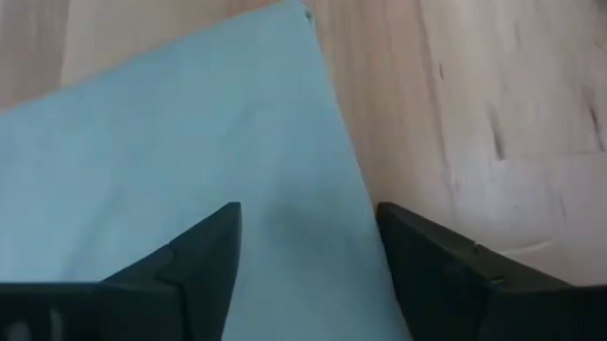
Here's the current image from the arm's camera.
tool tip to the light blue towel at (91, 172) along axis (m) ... 0.034
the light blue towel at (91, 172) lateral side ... left
